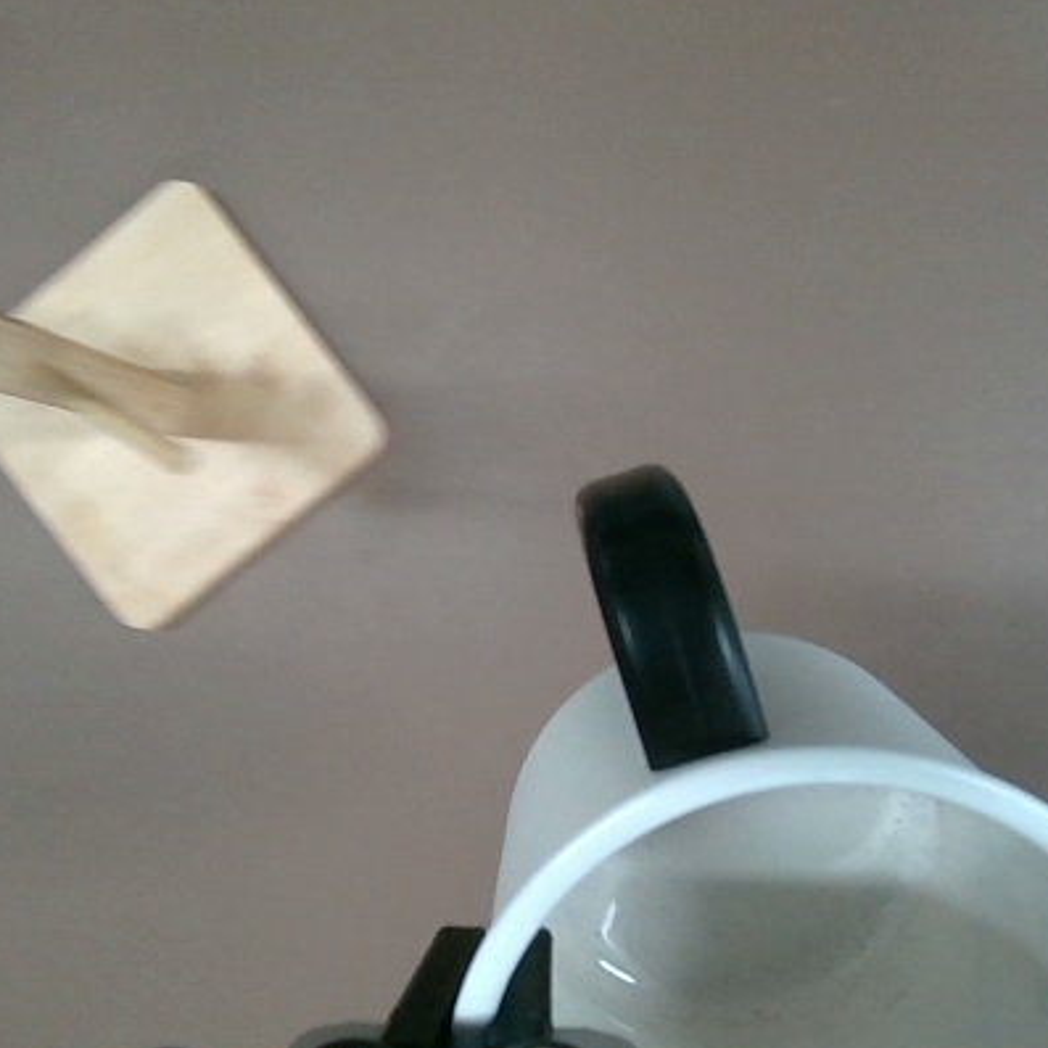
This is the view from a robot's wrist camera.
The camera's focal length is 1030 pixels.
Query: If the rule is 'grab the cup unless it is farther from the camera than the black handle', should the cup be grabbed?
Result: no
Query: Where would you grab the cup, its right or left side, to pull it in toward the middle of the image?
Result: left
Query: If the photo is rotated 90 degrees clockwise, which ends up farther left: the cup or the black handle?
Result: the cup
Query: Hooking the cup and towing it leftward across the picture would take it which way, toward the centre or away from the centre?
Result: toward the centre
